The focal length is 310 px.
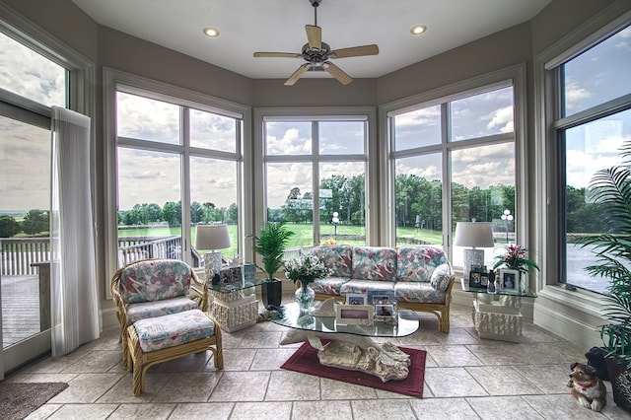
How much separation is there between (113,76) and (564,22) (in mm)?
5177

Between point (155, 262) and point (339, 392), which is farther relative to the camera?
point (155, 262)

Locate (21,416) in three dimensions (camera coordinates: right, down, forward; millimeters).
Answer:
(-2063, 1448, 2170)

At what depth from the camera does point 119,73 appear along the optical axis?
384 cm

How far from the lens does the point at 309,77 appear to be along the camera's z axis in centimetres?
521

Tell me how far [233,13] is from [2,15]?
2028mm

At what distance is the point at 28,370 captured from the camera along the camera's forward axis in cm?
281

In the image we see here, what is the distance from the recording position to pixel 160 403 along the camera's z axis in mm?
2299

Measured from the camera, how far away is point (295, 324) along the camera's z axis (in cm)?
281

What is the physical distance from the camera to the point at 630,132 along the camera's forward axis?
110 inches

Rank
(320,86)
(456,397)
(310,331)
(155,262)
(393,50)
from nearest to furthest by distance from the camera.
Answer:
1. (456,397)
2. (310,331)
3. (155,262)
4. (393,50)
5. (320,86)

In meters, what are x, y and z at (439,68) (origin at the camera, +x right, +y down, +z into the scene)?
(1.84, -2.11, 4.61)

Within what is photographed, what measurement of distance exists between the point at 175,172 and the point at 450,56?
435 cm

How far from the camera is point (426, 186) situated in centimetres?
495

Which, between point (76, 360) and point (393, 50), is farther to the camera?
point (393, 50)

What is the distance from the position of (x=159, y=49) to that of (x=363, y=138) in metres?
3.34

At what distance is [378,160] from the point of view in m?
5.31

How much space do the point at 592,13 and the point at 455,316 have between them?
11.7 feet

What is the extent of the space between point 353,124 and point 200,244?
3.31 metres

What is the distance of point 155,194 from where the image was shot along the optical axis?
14.2ft

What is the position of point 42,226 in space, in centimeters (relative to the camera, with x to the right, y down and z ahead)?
(-275, 16, 312)

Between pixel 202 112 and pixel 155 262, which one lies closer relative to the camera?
pixel 155 262

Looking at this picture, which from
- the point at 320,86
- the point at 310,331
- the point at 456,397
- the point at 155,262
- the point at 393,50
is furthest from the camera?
the point at 320,86
